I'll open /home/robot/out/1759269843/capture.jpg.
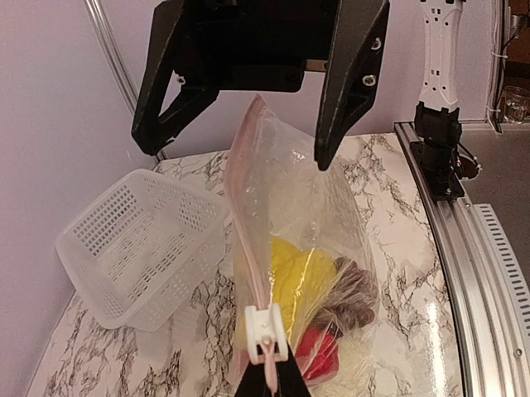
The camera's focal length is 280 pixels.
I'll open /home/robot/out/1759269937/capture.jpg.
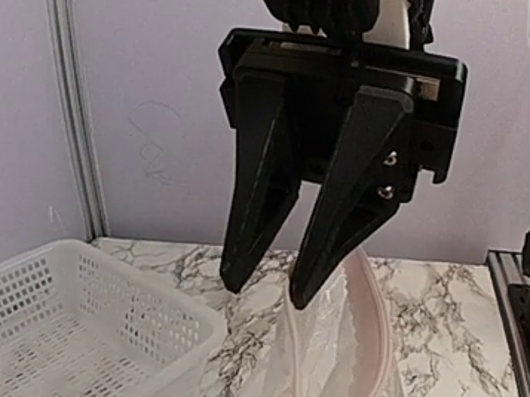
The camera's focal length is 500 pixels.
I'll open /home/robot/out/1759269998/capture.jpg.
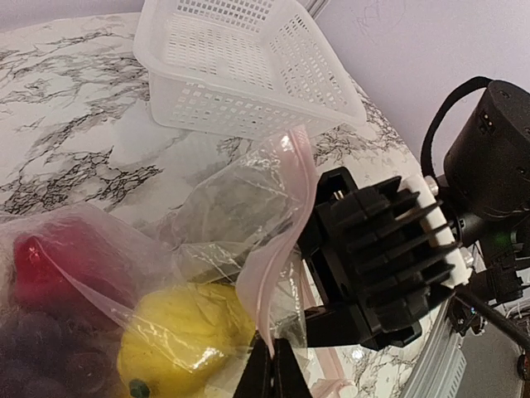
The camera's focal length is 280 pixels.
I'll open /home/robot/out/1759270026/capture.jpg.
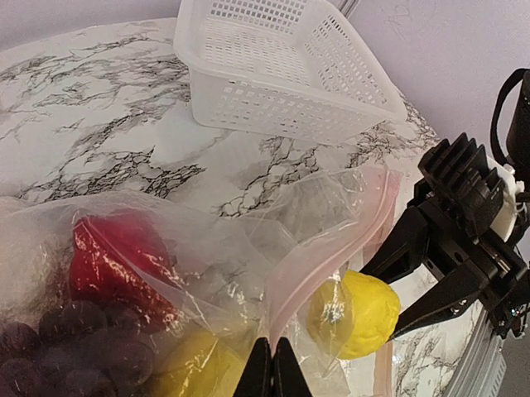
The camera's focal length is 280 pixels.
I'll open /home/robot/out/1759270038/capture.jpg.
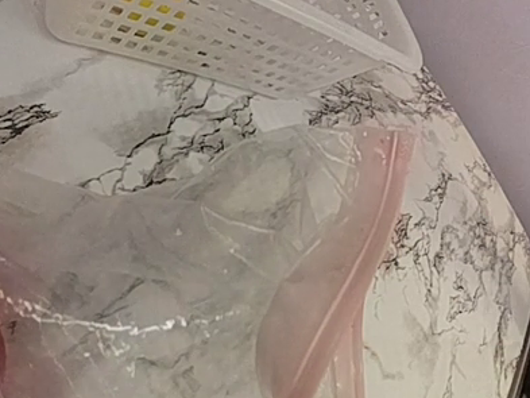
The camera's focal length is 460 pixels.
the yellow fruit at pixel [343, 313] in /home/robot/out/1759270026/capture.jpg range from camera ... 0.112 meters
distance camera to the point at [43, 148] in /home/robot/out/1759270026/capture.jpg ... 0.210 meters
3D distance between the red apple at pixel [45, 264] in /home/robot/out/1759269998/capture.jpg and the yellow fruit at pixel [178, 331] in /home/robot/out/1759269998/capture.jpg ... 0.145 meters
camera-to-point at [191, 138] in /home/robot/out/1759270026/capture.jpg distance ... 0.285 meters
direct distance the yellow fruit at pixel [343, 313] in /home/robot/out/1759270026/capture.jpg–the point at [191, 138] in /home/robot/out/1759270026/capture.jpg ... 0.239 meters
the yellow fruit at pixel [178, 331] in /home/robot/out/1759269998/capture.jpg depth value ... 0.099 meters
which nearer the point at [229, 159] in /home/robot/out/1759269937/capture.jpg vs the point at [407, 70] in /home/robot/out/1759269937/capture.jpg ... the point at [407, 70] in /home/robot/out/1759269937/capture.jpg
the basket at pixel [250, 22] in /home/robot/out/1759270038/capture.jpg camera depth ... 0.232 meters
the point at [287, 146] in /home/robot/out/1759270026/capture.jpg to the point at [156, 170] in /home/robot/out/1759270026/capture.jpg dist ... 0.158 meters
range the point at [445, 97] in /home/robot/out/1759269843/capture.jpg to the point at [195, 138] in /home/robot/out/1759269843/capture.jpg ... 0.682 meters
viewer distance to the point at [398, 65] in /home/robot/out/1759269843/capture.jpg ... 0.580 meters
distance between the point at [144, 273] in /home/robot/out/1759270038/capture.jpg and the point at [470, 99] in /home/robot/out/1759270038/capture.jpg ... 0.603 meters
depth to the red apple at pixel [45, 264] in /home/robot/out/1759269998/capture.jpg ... 0.160 meters
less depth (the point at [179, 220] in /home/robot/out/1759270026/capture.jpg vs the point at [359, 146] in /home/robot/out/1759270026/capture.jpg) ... the point at [179, 220] in /home/robot/out/1759270026/capture.jpg
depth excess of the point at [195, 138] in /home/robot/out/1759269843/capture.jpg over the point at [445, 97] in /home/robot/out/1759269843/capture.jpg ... 0.443 meters
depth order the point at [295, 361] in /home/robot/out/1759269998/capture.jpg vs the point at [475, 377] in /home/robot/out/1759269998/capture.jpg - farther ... the point at [475, 377] in /home/robot/out/1759269998/capture.jpg
